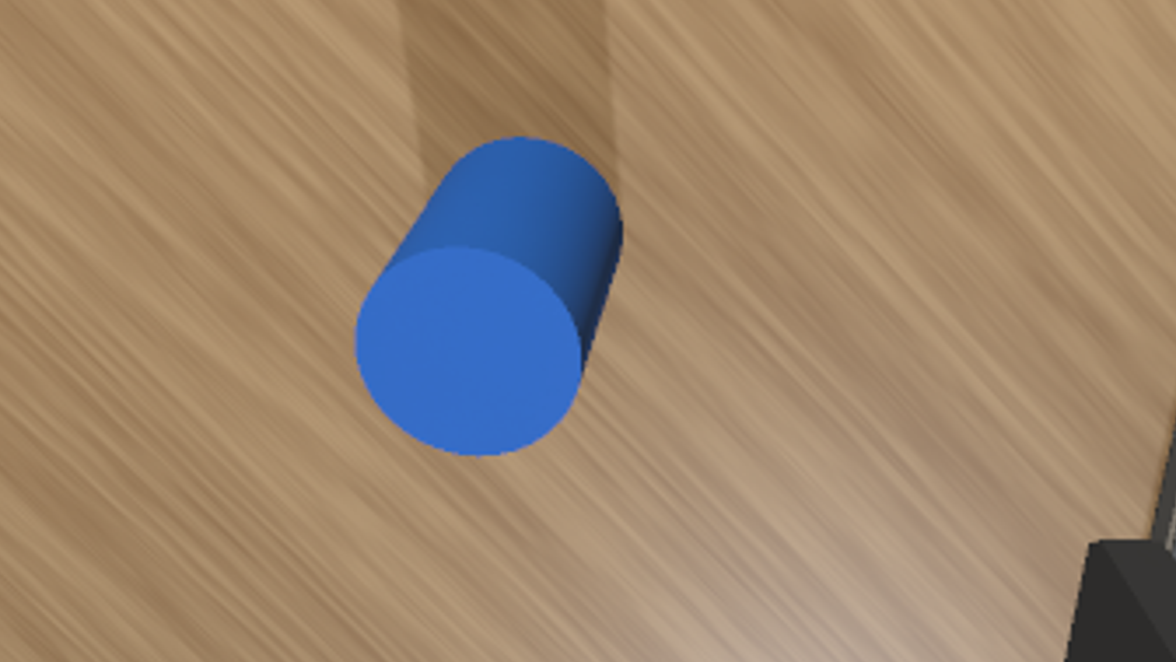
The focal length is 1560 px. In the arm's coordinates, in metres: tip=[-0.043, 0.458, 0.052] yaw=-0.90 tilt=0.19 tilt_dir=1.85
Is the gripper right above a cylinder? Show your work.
Cylinder: pixel (491, 299)
Where the gripper would land: (533, 279)
Gap right in the image ≈ -0.005 m
Gap up in the image ≈ -0.003 m
Image right, in the arm's axes = (cos(yaw), sin(yaw)) = (cos(-0.90), sin(-0.90)) = (0.622, -0.783)
Image up, in the arm's axes = (-sin(yaw), cos(yaw)) = (0.783, 0.622)
Move = gap right × image right + gap up × image up = -0.005 × (0.622, -0.783) + (-0.003) × (0.783, 0.622) = (-0.005, 0.002) m
New position = tip + move = (-0.043, 0.458) + (-0.005, 0.002) = (-0.048, 0.460) m
Length of the move = √((-0.005)² + 0.002²) = 0.005 m
Lined up (within 0.02 m)? 0.005 < 0.02, so yes
